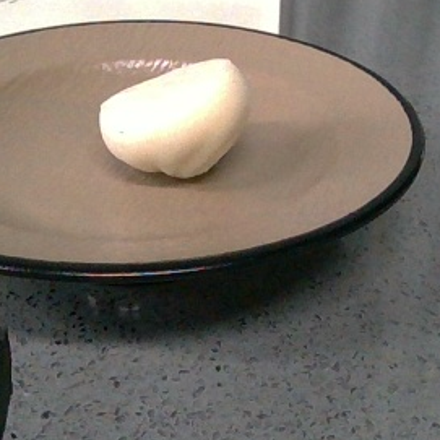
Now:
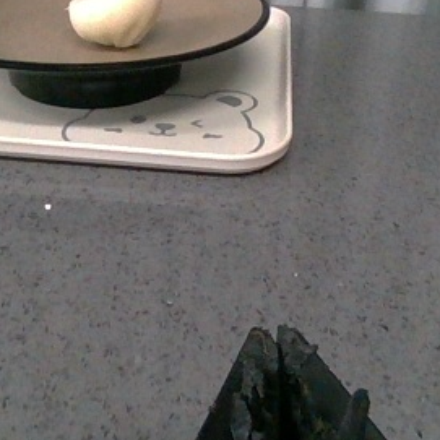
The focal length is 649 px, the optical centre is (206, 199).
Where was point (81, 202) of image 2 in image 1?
hidden
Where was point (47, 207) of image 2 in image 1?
hidden
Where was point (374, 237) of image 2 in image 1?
hidden
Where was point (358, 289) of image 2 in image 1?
hidden
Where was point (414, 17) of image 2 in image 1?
out of view
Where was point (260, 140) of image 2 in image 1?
hidden
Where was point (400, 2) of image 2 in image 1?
out of view
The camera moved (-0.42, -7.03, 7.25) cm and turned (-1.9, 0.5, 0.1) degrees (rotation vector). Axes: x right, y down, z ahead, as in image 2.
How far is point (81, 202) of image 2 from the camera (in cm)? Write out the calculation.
Same point in image 1: hidden, so can't triangulate
Depth ≈ 31.1 cm
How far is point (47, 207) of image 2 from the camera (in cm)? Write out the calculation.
Same point in image 1: hidden, so can't triangulate
Depth ≈ 30.8 cm
